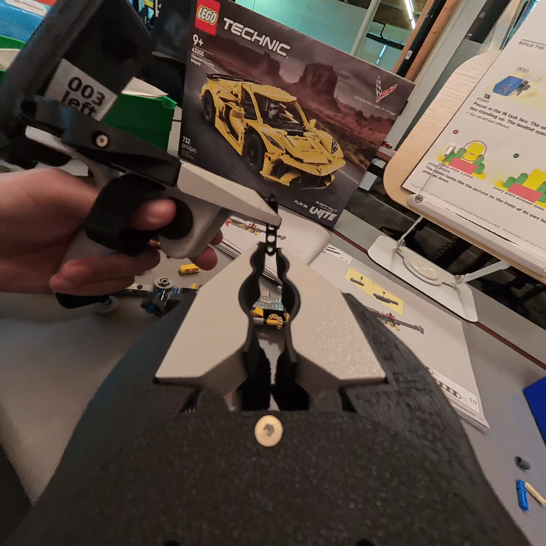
How far does the camera sit from the set box located at column 280, row 118? Use inches.
Answer:
16.6
The set box located at column 280, row 118 is how far from the point at column 98, row 264? Use inches.
Answer:
16.1
Depth estimate for the point at column 514, row 17, please. Use inches.
Answer:
107.5
Need depth of the point at column 243, row 229 from the camera. Use inches.
Answer:
14.7
Along the camera's viewing axis, how much farther is the point at column 522, row 150 than the point at column 98, row 264? Use inches.
Answer:
7.0
Could you figure out which of the point at column 113, row 192 and the point at column 314, row 382 is farther away?
Answer:
point at column 113, row 192
Report the depth value at the point at column 153, row 36. Use inches.
Answer:
47.9
